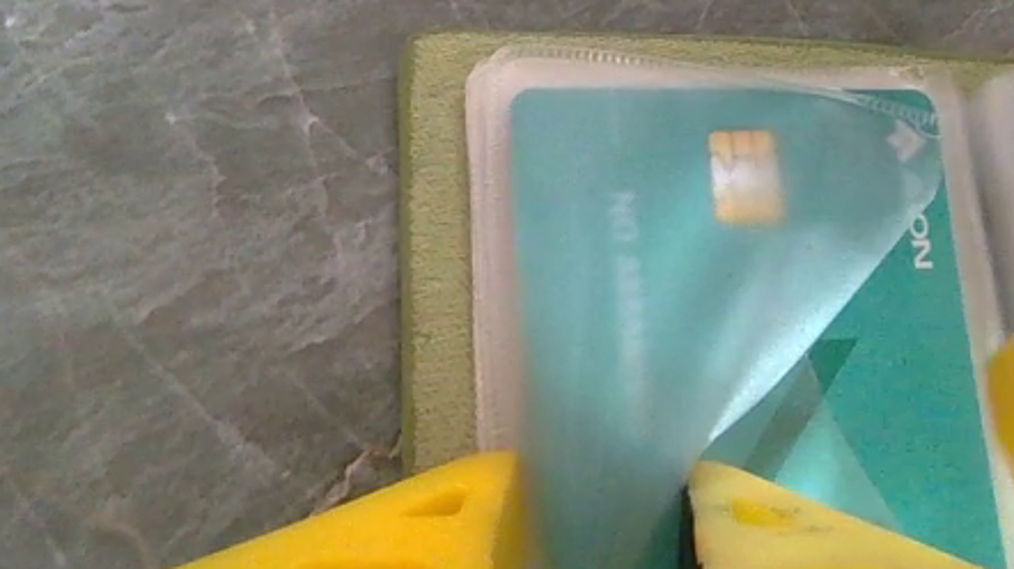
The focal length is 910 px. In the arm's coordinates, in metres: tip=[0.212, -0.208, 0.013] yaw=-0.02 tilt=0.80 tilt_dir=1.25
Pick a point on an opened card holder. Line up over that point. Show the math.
Opened card holder: pixel (434, 258)
Where the gripper would land: (603, 522)
Offset right in the picture ≈ -0.019 m
Offset up in the picture ≈ 0.029 m
Picture right, in the arm's axes = (cos(yaw), sin(yaw)) = (cos(-0.02), sin(-0.02)) = (1.000, -0.020)
Picture up, in the arm's axes = (-sin(yaw), cos(yaw)) = (0.020, 1.000)
Move = offset right * picture right + offset up * picture up = -0.019 * (1.000, -0.020) + 0.029 * (0.020, 1.000) = (-0.018, 0.029) m
Goal = tip + move = (0.212, -0.208) + (-0.018, 0.029) = (0.194, -0.179) m
Length of the move = sqrt((-0.018)^2 + 0.029^2) = 0.034 m
Lined up already (within 0.02 m)? 0.034 >= 0.02, so no
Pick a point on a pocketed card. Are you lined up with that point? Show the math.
Pocketed card: pixel (902, 391)
Where the gripper would land: (603, 522)
Offset right in the picture ≈ 0.035 m
Offset up in the picture ≈ 0.014 m
Picture right, in the arm's axes = (cos(yaw), sin(yaw)) = (cos(-0.02), sin(-0.02)) = (1.000, -0.020)
Picture up, in the arm's axes = (-sin(yaw), cos(yaw)) = (0.020, 1.000)
Move = offset right * picture right + offset up * picture up = 0.035 * (1.000, -0.020) + 0.014 * (0.020, 1.000) = (0.035, 0.013) m
Goal = tip + move = (0.212, -0.208) + (0.035, 0.013) = (0.247, -0.195) m
Length of the move = sqrt(0.035^2 + 0.013^2) = 0.037 m
Lined up (within 0.02 m)? 0.037 >= 0.02, so no
